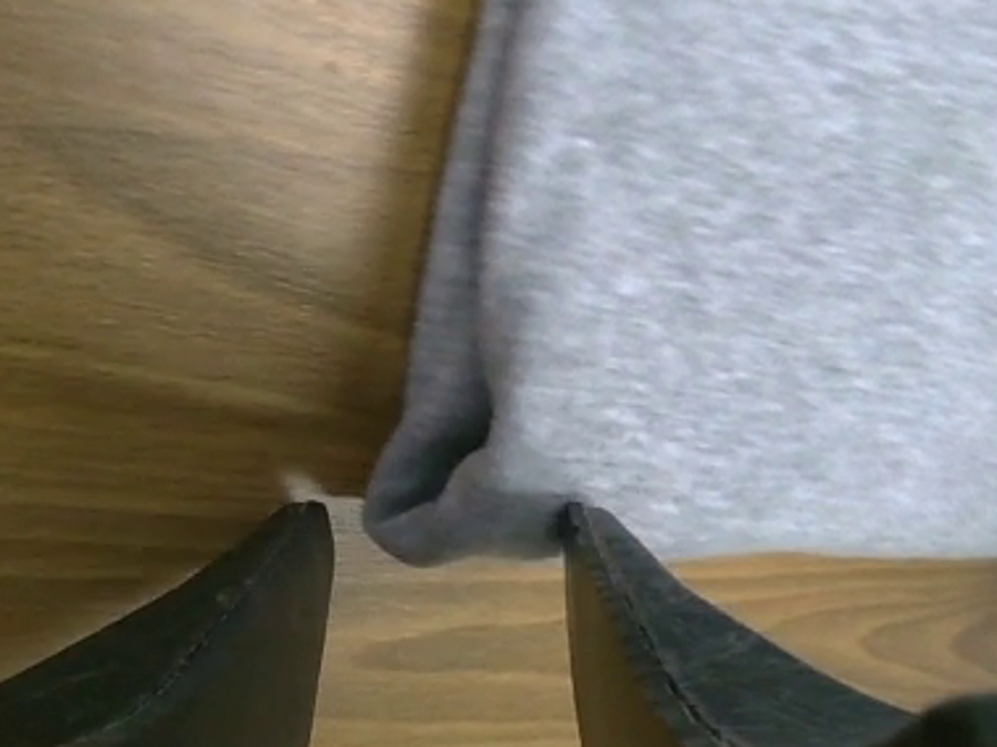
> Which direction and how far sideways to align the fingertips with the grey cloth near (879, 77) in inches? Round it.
Right 3 inches.
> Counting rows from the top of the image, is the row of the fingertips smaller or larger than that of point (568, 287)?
Larger.
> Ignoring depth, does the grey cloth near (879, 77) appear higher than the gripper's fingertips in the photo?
Yes.
